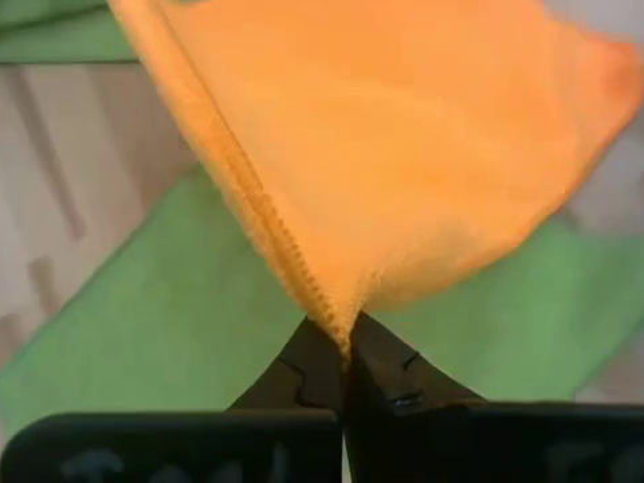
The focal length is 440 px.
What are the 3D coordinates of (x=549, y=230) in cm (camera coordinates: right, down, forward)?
(13.5, -0.7, 27.1)

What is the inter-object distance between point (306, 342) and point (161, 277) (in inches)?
8.63

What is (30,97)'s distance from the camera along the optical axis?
325 mm

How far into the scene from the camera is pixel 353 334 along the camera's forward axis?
0.086m

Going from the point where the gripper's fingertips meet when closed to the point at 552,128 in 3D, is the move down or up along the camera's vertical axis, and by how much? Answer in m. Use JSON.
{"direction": "up", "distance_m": 0.093}

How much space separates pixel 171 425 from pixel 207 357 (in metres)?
0.238

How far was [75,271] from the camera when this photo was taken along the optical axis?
27.8 cm

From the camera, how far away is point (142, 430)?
0.033 meters

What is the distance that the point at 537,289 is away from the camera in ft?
0.852

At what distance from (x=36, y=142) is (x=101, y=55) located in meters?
0.085

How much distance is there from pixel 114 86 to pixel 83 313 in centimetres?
17.7

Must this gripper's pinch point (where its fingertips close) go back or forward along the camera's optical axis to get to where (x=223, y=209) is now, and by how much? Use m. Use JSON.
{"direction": "forward", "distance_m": 0.180}

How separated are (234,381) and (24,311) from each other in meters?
0.148

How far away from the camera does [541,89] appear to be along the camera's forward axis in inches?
12.00

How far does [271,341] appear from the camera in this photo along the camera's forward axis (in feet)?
0.853

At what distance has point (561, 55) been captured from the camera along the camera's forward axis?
1.033ft

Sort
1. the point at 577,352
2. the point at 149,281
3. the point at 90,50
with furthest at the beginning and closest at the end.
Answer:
the point at 90,50 → the point at 149,281 → the point at 577,352

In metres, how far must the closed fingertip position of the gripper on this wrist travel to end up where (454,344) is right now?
0.166

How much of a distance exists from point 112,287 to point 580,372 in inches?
11.03

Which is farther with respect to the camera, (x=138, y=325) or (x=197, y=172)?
(x=197, y=172)

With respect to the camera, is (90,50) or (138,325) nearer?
(138,325)

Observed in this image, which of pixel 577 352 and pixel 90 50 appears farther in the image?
pixel 90 50

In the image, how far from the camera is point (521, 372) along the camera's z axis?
0.809 feet

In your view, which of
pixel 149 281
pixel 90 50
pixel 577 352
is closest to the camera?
pixel 577 352

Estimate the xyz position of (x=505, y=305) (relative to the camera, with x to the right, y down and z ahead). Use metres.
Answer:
(0.104, 0.037, 0.258)

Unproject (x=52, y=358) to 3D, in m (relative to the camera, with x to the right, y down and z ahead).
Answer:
(-0.169, 0.074, 0.259)

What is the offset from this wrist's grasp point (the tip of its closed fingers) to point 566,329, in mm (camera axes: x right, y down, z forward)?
(134, 30, 143)
